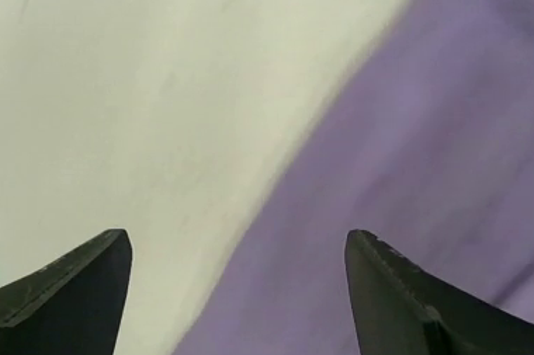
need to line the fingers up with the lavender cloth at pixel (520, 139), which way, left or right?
right

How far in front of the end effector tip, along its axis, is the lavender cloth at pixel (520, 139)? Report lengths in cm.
9.0 centimeters

